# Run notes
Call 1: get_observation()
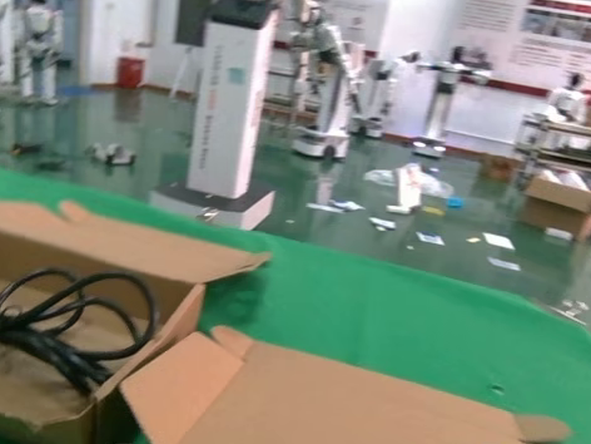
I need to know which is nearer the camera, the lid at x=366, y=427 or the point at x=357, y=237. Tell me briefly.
The lid at x=366, y=427.
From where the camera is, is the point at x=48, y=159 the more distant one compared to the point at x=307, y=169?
no
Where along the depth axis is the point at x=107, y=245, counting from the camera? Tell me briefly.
0.54 metres or so.
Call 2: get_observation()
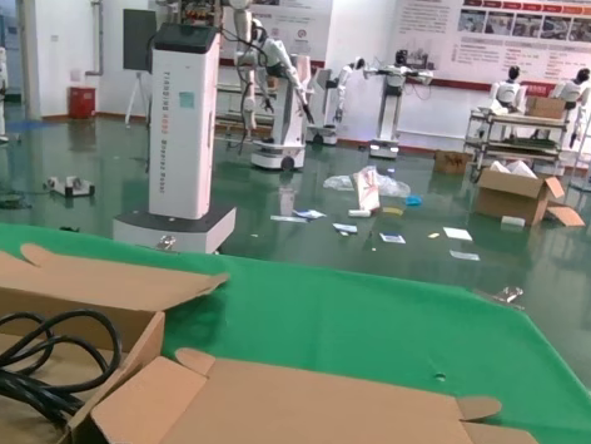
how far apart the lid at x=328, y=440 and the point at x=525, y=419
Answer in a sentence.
It comes to 0.22 metres.
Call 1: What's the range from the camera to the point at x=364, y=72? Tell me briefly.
Roughly 6.48 metres.
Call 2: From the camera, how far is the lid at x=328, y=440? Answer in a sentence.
The lid at x=328, y=440 sits about 0.36 metres away.
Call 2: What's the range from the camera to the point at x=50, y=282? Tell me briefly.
Maybe 0.55 metres.
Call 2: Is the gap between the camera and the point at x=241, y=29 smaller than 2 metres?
no
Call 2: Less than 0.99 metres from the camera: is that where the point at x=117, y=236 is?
no
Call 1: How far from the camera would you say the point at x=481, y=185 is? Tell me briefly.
About 5.90 metres from the camera.
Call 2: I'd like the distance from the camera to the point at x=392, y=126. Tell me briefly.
6.74 metres from the camera.
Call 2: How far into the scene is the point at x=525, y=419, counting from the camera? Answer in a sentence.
The depth is 0.47 metres.
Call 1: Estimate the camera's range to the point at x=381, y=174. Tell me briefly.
Looks like 5.34 metres.
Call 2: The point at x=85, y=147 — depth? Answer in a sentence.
It's roughly 5.66 metres from the lens.
